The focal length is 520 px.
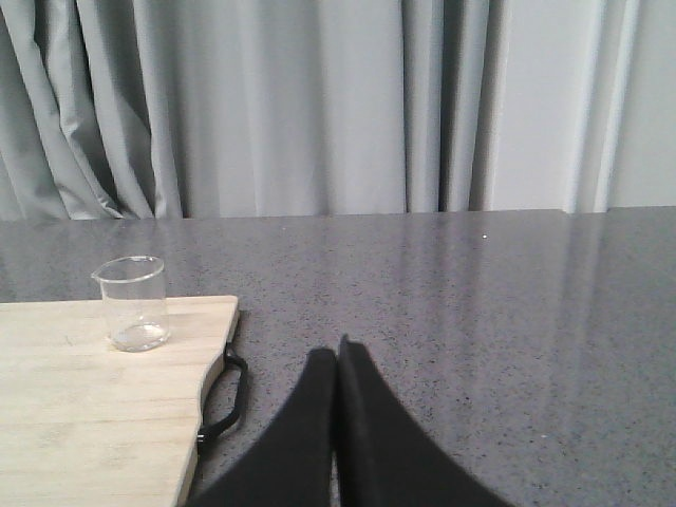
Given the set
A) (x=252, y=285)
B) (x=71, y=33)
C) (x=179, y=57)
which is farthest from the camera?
(x=179, y=57)

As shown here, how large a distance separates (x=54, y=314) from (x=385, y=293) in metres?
0.305

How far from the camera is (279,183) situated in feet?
2.580

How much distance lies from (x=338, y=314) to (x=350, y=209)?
348 millimetres

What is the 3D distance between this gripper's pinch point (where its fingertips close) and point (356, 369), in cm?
2.0

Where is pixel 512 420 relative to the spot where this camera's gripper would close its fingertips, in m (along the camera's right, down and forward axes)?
(0.111, 0.085, 0.224)

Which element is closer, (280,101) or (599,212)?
(280,101)

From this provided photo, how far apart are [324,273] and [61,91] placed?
0.447 m

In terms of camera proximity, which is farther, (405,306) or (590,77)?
(590,77)

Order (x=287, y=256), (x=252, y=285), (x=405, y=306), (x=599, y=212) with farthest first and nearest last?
(x=599, y=212) > (x=287, y=256) > (x=252, y=285) > (x=405, y=306)

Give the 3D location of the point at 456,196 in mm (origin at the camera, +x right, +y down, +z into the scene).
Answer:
(180, -71, 808)

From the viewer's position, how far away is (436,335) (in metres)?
0.448

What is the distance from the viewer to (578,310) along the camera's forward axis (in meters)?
0.489

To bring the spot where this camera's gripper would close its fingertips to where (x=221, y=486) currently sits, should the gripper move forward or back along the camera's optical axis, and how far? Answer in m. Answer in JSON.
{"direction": "back", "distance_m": 0.052}

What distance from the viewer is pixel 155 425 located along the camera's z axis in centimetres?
31.4

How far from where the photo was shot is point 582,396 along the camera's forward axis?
365mm

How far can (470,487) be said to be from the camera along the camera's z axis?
64 millimetres

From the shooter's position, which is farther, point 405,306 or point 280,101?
point 280,101

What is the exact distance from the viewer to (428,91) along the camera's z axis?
2.437ft

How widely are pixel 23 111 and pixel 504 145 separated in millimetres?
695

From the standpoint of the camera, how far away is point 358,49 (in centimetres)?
72.8

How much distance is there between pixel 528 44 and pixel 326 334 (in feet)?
1.723

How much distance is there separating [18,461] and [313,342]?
0.717 feet

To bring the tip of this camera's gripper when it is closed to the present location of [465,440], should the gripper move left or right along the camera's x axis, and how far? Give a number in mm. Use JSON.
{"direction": "right", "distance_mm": 76}

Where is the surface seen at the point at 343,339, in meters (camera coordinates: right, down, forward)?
(0.002, 0.079, 0.420)

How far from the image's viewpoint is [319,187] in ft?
2.624

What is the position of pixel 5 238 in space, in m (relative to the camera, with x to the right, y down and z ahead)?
(-0.458, -0.005, 0.712)
